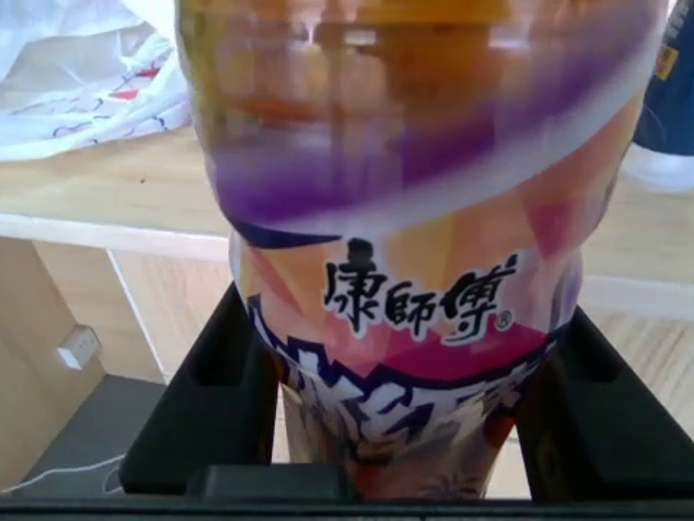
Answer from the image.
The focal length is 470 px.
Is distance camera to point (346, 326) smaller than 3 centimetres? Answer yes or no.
No.

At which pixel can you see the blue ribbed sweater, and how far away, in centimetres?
I can't tell, because I don't see any blue ribbed sweater.

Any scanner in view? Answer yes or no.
No.

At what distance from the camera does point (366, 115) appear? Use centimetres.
5.5 centimetres.

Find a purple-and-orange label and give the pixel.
(399, 174)

